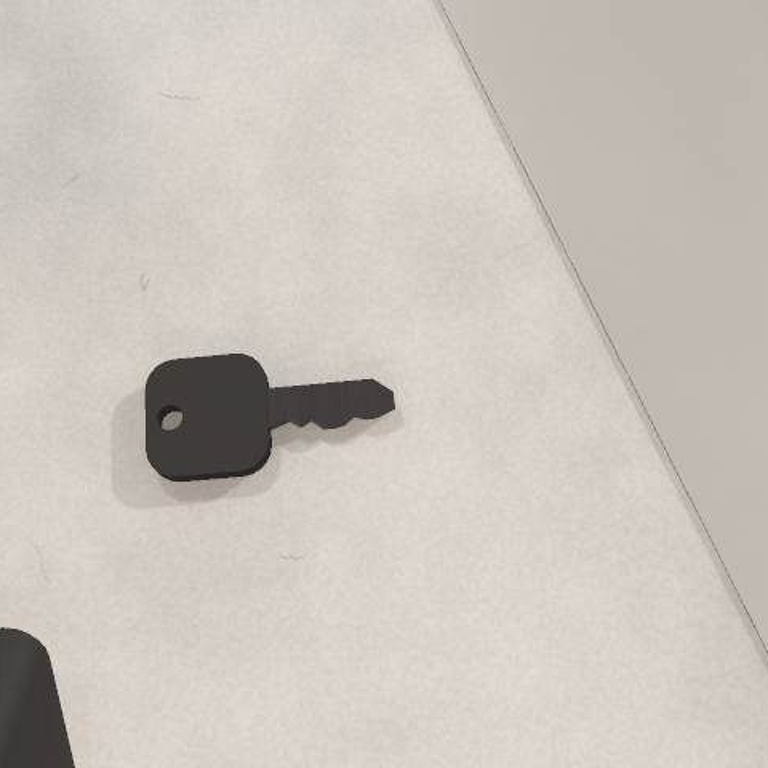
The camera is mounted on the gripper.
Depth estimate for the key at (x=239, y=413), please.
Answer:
180 mm.
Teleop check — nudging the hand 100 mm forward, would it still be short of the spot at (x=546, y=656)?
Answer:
No.
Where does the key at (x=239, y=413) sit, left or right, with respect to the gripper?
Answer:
Left.
